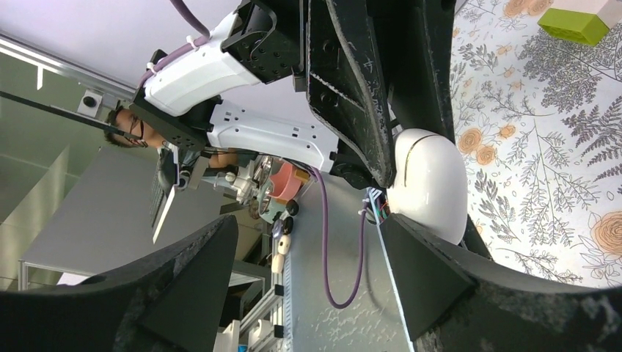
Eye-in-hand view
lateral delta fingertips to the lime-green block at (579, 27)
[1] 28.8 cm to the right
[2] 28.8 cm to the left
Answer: 1
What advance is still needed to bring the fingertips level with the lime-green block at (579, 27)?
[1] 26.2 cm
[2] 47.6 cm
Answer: 1
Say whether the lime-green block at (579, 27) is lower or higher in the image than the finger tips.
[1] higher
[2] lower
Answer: 1
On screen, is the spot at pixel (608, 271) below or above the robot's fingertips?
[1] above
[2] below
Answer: 2
